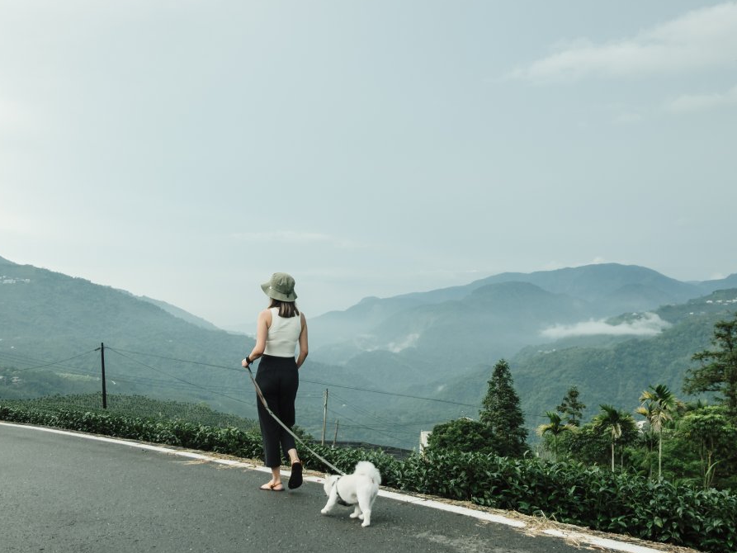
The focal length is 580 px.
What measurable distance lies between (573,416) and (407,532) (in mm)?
67544

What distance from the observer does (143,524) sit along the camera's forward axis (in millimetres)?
4541

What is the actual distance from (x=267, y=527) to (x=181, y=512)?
89 centimetres

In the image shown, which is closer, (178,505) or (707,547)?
(707,547)

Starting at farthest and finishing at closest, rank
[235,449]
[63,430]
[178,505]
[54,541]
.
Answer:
[63,430] > [235,449] > [178,505] > [54,541]

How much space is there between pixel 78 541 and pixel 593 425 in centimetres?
5309

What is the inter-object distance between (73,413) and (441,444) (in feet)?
161

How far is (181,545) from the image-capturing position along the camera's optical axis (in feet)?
13.3

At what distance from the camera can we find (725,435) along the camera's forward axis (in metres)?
42.3

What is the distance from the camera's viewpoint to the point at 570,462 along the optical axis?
5.58 m

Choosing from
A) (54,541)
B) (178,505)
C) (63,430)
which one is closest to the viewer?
(54,541)

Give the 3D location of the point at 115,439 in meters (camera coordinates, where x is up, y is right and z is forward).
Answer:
(-2.54, -3.93, 8.85)

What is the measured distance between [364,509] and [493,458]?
5.23 ft

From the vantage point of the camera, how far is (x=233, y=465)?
6.74 metres

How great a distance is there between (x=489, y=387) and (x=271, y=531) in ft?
195

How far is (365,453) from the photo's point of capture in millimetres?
6455

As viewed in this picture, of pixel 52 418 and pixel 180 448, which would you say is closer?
pixel 180 448

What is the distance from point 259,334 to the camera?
5476mm

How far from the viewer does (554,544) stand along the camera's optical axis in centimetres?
416

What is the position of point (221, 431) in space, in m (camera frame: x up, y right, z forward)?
(-2.15, -2.04, 7.94)

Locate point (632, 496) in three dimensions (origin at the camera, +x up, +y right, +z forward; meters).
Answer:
(-1.72, 2.06, 4.58)

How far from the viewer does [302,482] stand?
5689 millimetres

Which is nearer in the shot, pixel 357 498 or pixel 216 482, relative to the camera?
pixel 357 498
